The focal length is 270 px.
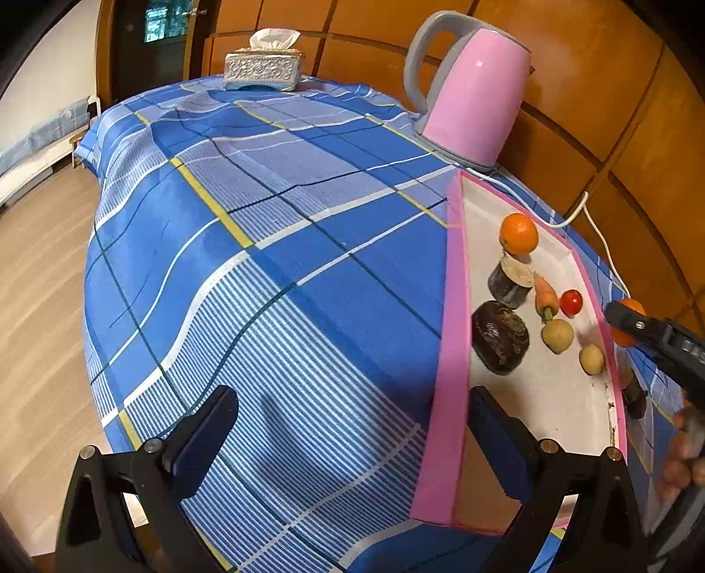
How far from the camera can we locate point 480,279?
0.192 metres

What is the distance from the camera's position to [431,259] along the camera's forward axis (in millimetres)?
193

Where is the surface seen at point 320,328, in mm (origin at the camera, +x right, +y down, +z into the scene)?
(-15, 11, 138)

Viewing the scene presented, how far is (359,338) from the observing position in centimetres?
13.9

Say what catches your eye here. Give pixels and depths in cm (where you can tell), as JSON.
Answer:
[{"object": "blue checked cloth", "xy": [265, 265], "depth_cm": 15.1}, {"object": "tissue box", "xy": [263, 66]}]

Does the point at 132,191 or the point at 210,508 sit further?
the point at 132,191

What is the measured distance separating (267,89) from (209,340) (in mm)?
584

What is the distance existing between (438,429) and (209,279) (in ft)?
0.482

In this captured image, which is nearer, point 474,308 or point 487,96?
point 474,308

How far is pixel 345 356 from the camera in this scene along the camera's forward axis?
0.133m

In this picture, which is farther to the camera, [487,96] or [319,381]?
[487,96]

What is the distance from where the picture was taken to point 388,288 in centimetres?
16.4

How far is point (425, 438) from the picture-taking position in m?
0.117

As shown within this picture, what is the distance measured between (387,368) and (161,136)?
14.60 inches

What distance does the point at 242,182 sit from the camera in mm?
194

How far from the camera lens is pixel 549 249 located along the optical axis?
26.6cm

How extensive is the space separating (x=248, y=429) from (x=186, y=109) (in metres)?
0.456

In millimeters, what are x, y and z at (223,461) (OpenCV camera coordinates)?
(-73, 89, 126)
